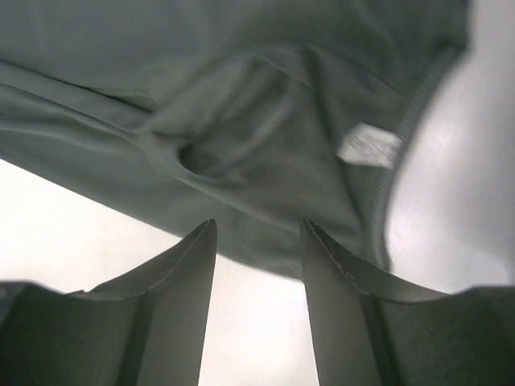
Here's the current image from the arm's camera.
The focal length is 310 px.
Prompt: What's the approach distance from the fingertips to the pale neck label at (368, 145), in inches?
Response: 2.9 in

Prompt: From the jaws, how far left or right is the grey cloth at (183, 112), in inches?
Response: left 2.2 in

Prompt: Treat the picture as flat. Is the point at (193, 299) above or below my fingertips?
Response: below

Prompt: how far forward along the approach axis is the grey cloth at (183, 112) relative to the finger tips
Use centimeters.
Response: 11.4 cm

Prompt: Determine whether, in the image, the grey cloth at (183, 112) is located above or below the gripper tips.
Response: above

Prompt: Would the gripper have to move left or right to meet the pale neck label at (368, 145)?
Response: right

